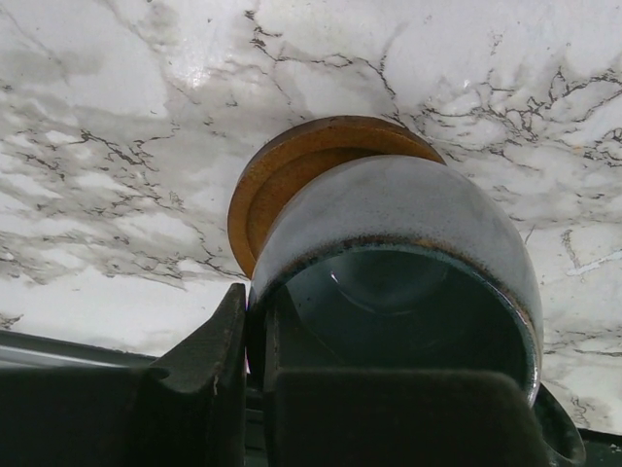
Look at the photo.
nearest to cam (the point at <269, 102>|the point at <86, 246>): The point at <269, 102>
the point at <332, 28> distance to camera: 0.157 m
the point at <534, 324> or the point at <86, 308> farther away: The point at <86, 308>
